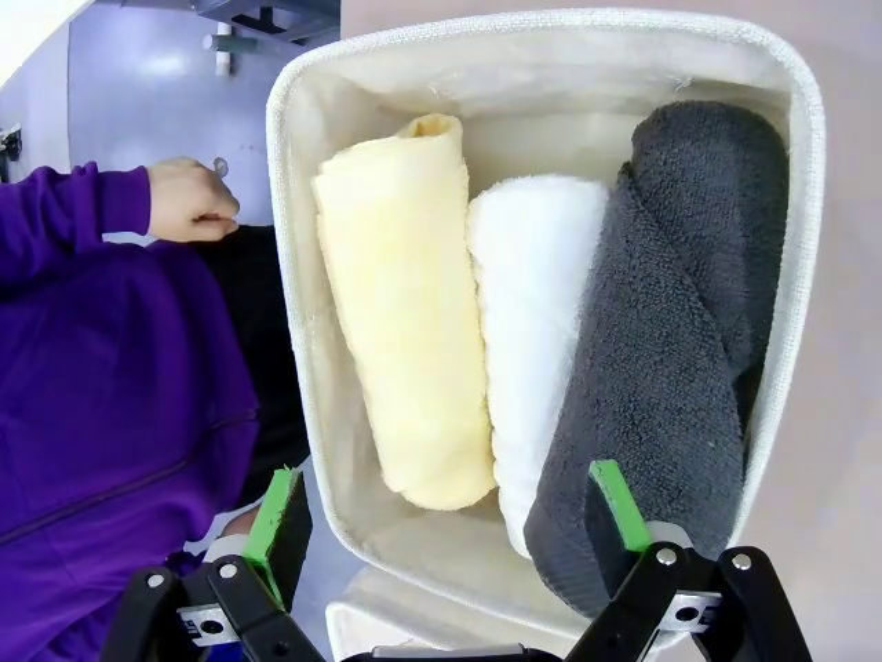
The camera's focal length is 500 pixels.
[request] Check whether the width of the yellow towel located at (390, 193) is under 3.3 cm. Reply YES or NO.
[reply] NO
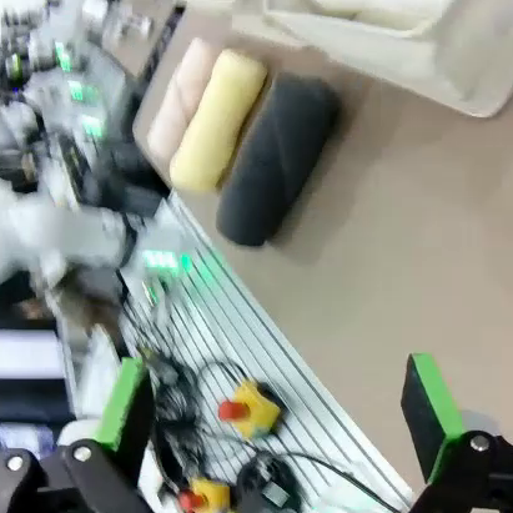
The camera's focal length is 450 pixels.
[request] Check whether the width of the dark grey towel located at (291, 127) is under 10 cm. Reply YES or NO.
[reply] YES
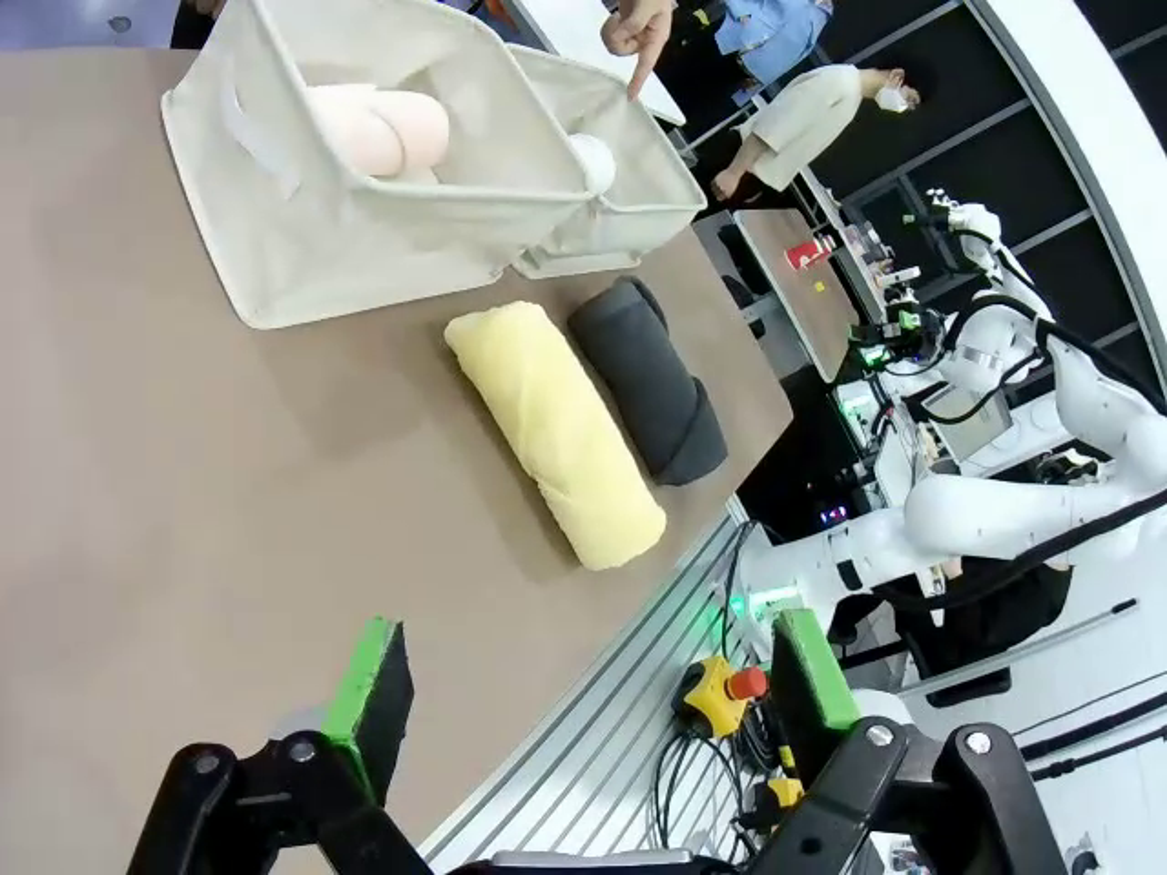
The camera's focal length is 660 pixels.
[request] Check whether the width of the grey towel located at (617, 329) is under 3 cm. Reply YES or NO.
[reply] NO
